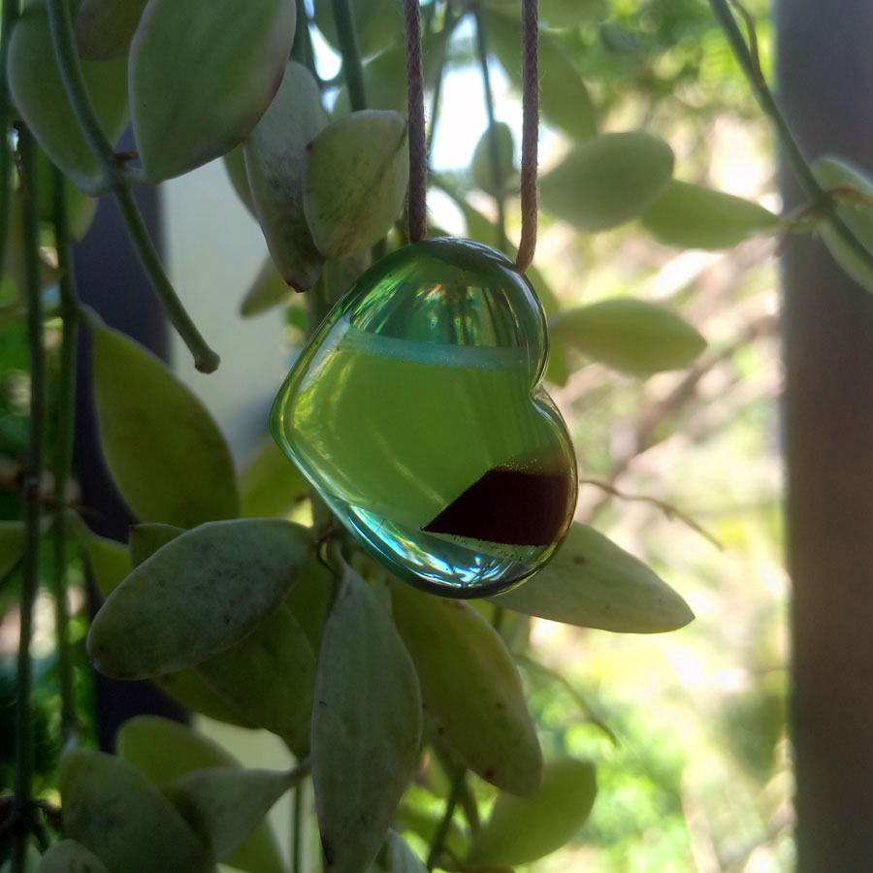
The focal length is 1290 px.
Question: What's the length of the vector from the yellow-green leaf at column 197, row 597 to the green stem at column 63, row 450?
[a] 0.031 m
[b] 0.051 m
[c] 0.086 m
[d] 0.018 m
Answer: [b]

Question: The yellow-green leaf at column 197, row 597 — how long is it?
[a] 0.050 m
[b] 0.023 m
Answer: [b]

Question: Which one's nearer, the thick fleshy leaf at column 286, row 174 or the green stem at column 63, row 450?
[a] the green stem
[b] the thick fleshy leaf
Answer: [b]

Question: Give the depth of the green glass heart pendant at column 436, row 419 relative to the camera.
[a] 0.108 m
[b] 0.224 m
Answer: [a]

Question: I'd like the distance from the camera to the yellow-green leaf at column 197, row 597.
[a] 0.058 m
[b] 0.120 m
[c] 0.040 m
[d] 0.083 m
Answer: [b]

